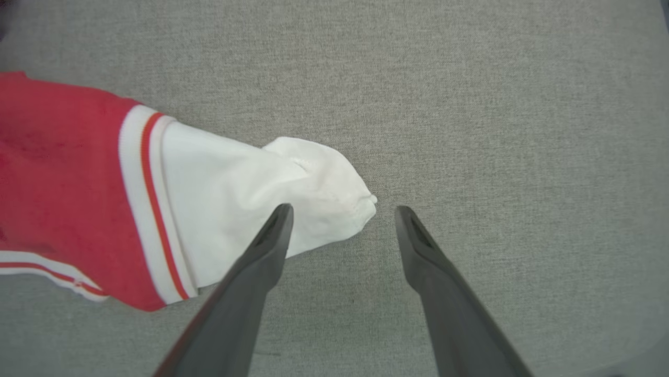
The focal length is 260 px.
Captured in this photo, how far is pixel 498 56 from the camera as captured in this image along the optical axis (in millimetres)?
152

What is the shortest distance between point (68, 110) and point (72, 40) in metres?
0.066

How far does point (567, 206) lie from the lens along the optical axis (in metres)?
0.146

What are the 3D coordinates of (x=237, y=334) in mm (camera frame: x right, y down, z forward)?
(-23, 35, 61)

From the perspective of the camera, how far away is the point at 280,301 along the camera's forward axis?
14.6 cm

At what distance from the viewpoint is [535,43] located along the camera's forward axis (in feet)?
0.505

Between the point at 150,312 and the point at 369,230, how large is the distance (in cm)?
13.5

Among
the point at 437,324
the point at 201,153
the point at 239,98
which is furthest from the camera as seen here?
the point at 239,98

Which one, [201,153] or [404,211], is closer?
[404,211]

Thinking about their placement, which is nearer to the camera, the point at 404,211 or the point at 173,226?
the point at 404,211

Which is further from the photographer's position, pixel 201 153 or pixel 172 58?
pixel 172 58

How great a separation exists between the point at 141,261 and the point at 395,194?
139 millimetres

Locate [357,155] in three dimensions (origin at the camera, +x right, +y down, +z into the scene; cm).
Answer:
(1.4, -1.8, 14.6)

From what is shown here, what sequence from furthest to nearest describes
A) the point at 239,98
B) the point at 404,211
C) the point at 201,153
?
the point at 239,98
the point at 201,153
the point at 404,211

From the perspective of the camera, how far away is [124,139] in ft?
0.389

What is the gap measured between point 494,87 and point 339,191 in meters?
0.113

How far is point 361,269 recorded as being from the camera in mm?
146

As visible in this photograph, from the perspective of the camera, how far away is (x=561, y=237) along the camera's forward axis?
146 mm

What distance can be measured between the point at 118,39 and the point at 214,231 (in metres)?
0.131

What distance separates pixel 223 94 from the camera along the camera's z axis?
14.6cm

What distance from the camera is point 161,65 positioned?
146 mm

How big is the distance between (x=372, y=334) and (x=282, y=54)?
0.171m

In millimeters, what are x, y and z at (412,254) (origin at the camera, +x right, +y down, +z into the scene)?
(25, 21, 82)
